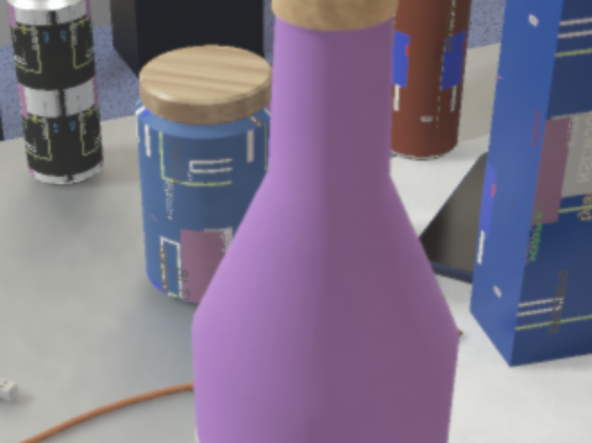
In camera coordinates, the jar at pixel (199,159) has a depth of 23.2 inches.
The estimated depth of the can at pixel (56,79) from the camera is 28.2 inches.
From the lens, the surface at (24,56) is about 28.0 inches away.
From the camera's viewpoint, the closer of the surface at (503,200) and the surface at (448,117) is the surface at (503,200).
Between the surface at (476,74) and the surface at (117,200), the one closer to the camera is the surface at (117,200).
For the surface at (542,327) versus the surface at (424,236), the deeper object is the surface at (424,236).
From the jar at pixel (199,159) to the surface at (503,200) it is 6.1 inches.
